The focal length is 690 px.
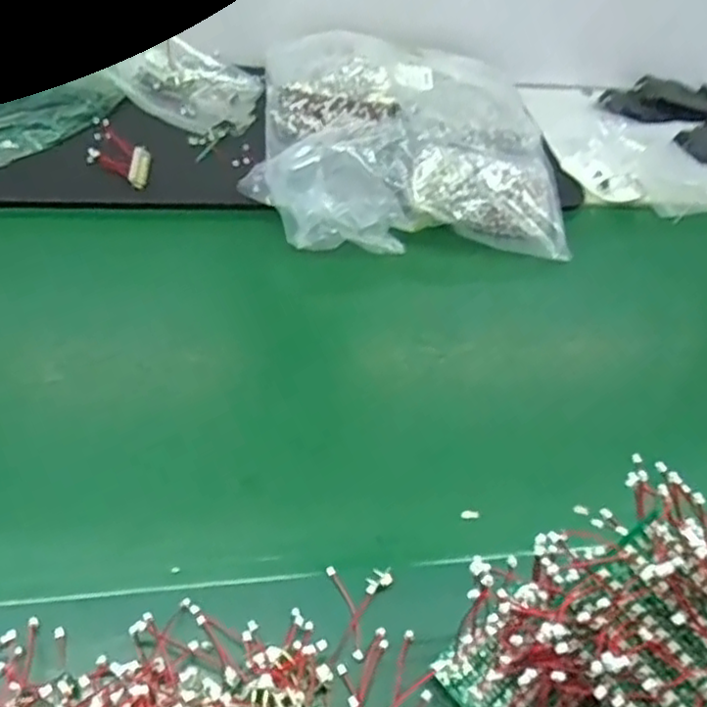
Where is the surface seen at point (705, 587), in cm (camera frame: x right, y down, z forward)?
(17.4, 11.5, 34.1)

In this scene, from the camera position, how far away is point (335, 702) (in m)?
0.370

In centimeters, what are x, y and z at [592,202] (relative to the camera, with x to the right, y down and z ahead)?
(26.6, -16.8, 76.7)

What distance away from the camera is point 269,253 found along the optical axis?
0.677m

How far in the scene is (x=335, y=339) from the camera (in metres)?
0.736

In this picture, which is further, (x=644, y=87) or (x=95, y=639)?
(x=644, y=87)

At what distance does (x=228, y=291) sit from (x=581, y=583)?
0.460 m

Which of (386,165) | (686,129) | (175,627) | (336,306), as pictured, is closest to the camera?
(175,627)

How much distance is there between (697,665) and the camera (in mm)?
336

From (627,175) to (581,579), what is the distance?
0.532m

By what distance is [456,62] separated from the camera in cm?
78.2

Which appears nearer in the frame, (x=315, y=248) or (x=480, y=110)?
(x=315, y=248)

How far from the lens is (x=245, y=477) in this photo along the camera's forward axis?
75.4 cm

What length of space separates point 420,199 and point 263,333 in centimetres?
21.6

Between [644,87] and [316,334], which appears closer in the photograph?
[316,334]

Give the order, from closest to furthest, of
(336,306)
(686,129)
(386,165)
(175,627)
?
1. (175,627)
2. (386,165)
3. (336,306)
4. (686,129)

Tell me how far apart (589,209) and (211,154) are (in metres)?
0.422

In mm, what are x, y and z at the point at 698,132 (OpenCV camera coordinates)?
(442, -283, 881)

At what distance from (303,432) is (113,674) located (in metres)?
0.426

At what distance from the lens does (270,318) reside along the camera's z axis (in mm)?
717

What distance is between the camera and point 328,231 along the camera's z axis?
25.06 inches

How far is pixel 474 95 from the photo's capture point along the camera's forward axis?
743 millimetres

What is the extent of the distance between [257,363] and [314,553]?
230mm
